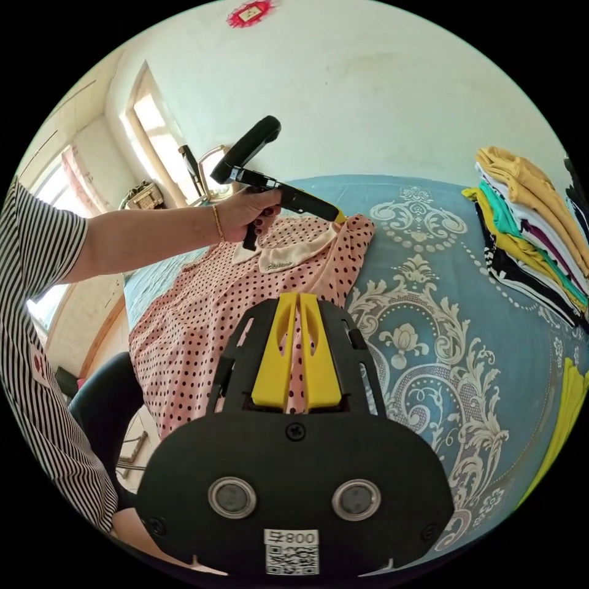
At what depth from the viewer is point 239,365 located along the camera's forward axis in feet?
0.23

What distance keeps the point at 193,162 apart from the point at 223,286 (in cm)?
153.9

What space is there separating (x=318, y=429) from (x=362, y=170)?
87.9 centimetres

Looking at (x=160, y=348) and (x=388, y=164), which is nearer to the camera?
(x=160, y=348)

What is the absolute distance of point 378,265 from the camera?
28.6 cm

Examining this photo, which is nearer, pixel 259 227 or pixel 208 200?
pixel 259 227

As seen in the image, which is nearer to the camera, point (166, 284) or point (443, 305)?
point (443, 305)

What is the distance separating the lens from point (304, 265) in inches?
13.47

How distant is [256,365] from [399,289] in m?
0.25

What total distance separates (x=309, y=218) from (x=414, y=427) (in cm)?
51.0

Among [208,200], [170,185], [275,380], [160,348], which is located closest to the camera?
[275,380]

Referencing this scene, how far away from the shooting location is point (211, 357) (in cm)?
25.3

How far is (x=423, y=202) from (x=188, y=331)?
2.261ft

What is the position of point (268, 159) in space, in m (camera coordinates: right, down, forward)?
(-0.161, -0.804, 0.785)

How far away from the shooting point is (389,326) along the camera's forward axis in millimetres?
216

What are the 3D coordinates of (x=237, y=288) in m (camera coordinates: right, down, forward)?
(-0.125, -0.025, 0.349)

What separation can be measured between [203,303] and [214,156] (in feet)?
3.75

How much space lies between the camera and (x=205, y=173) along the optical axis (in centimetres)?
99.4

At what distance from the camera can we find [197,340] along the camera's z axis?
0.30m

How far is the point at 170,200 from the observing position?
1.81 metres

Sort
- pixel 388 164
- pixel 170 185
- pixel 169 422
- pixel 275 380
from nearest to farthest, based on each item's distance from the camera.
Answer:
pixel 275 380 < pixel 169 422 < pixel 388 164 < pixel 170 185

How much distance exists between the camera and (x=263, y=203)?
22.7 cm

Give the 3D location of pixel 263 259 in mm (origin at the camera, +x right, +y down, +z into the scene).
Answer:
(-77, -95, 390)
